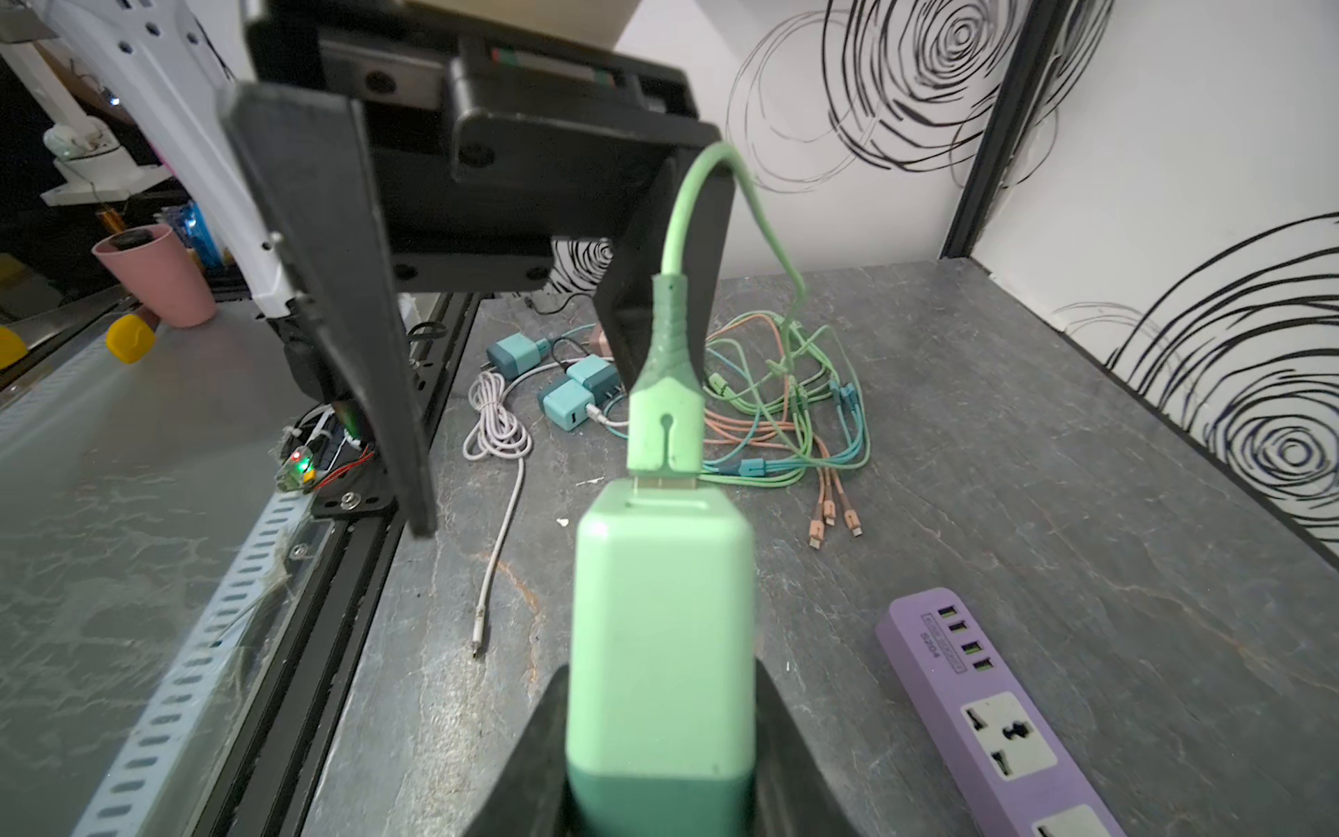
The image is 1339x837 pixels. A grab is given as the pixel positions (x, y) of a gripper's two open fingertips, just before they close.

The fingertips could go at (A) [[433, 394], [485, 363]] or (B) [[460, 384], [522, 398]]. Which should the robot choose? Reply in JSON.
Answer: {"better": "B", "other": "finger_hits_object"}

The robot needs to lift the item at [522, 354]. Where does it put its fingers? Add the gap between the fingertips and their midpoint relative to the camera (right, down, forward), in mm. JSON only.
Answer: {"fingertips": [[464, 390], [516, 392]], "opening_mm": 59, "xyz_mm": [-179, -24, 510]}

